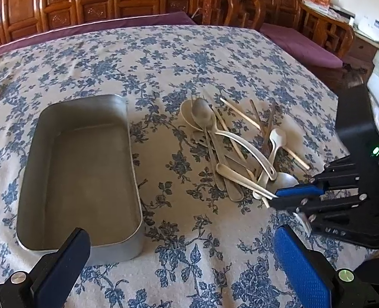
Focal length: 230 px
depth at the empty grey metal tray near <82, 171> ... 27.0 cm.
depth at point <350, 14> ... 127.9 cm.
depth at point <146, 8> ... 114.0 cm.
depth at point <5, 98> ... 36.9 cm.
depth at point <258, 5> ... 79.2 cm.
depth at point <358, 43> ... 114.6 cm.
